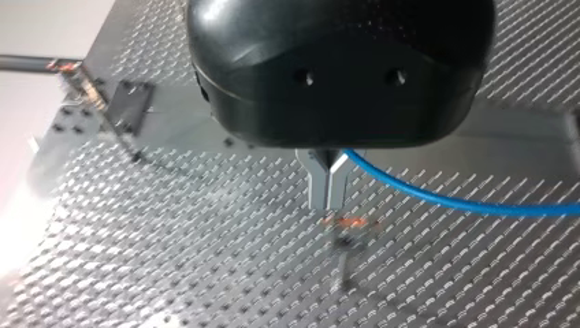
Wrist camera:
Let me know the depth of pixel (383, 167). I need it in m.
Around 0.527 m.
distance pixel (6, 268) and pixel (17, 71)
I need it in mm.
~382 mm
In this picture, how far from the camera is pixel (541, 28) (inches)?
About 25.4 in.
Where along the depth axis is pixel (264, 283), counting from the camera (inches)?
About 17.8 in from the camera.
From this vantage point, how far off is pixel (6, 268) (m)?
I'd say 0.476 m.
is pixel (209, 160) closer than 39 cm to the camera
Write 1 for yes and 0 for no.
0
